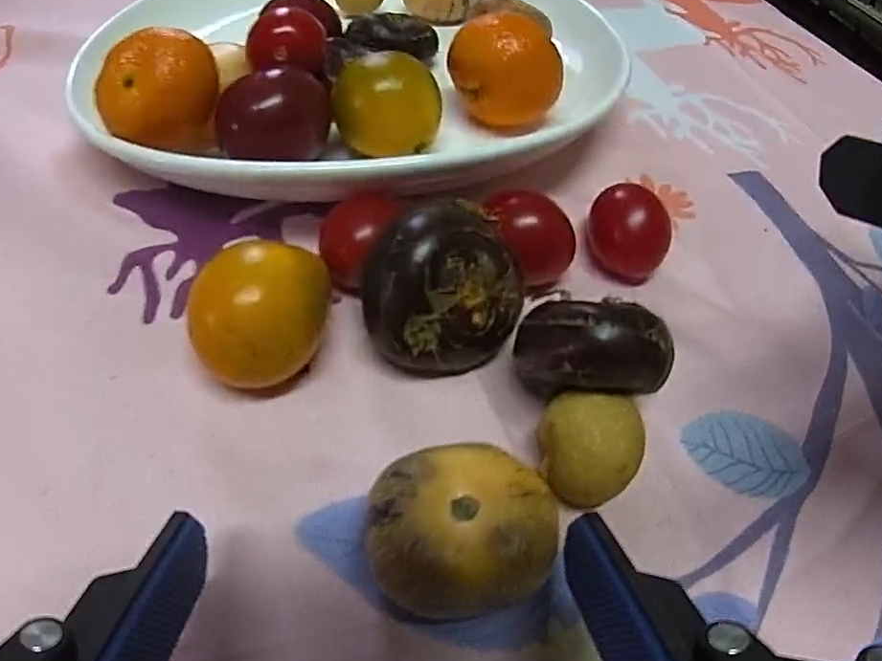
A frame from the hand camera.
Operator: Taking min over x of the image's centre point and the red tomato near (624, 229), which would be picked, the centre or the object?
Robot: the centre
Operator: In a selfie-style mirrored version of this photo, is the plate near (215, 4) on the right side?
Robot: yes
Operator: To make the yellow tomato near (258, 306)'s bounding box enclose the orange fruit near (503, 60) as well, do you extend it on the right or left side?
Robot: right
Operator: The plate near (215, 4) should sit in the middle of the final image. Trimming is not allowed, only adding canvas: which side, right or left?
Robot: left
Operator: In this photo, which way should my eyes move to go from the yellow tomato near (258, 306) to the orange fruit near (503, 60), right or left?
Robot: right
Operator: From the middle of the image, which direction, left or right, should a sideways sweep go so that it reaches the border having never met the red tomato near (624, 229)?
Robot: left
